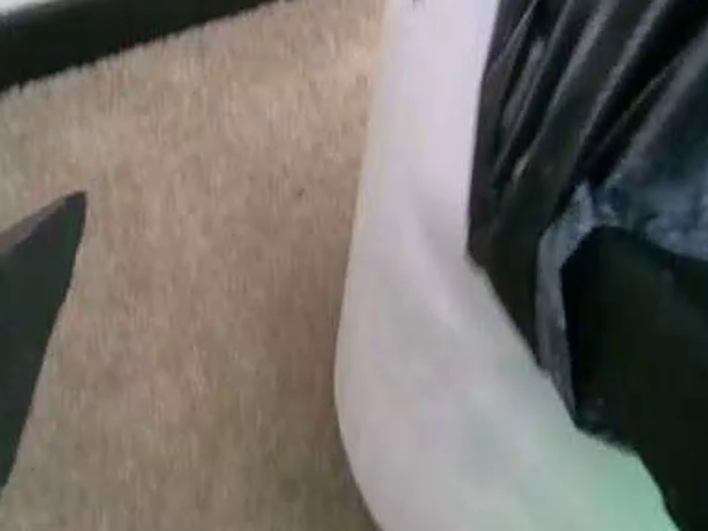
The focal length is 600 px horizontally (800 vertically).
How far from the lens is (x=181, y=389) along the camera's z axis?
360 millimetres

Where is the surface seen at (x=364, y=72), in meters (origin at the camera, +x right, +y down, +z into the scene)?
(0.008, -0.133, 0.550)

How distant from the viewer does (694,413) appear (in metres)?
0.094

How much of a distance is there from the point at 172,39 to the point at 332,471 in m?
0.325

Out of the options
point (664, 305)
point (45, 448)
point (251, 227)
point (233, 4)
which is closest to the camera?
point (664, 305)

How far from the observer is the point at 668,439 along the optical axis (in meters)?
0.100

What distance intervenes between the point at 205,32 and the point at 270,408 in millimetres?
291

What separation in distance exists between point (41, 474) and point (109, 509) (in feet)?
0.139

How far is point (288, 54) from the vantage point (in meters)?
0.541

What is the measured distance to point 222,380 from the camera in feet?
1.214

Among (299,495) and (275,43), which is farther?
(275,43)

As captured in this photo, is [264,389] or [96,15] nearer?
[264,389]

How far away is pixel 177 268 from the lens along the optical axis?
40.2 centimetres

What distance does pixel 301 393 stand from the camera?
37.8cm

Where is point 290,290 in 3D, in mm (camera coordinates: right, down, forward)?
(-45, 13, 413)

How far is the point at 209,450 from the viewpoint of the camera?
13.64 inches

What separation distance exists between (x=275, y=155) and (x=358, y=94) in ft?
0.331

